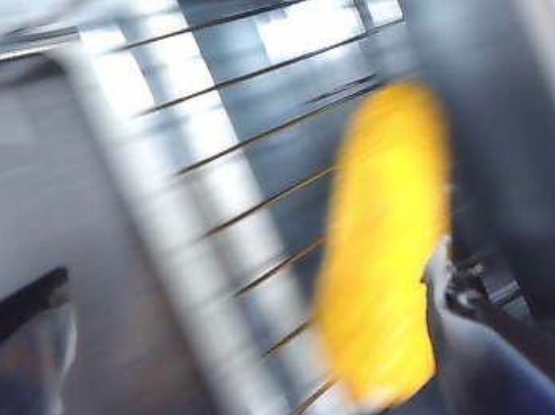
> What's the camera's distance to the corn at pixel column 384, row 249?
0.261 metres.
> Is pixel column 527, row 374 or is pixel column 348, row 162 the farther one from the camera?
Pixel column 348, row 162.
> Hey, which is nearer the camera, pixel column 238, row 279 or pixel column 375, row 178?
Pixel column 375, row 178.
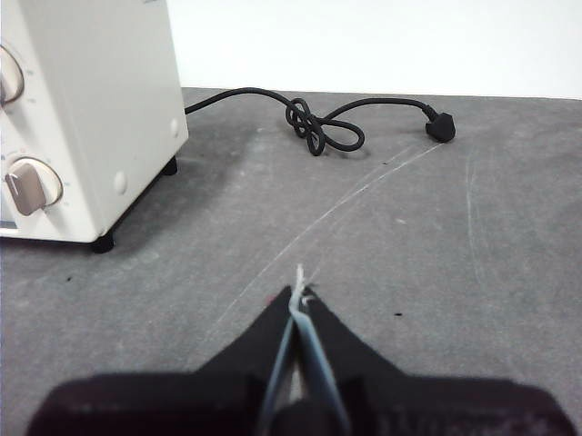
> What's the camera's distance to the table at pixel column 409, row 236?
0.362 metres.
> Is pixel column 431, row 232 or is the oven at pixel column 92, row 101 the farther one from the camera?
Pixel column 431, row 232.
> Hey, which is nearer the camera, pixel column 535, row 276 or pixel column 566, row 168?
Pixel column 535, row 276.
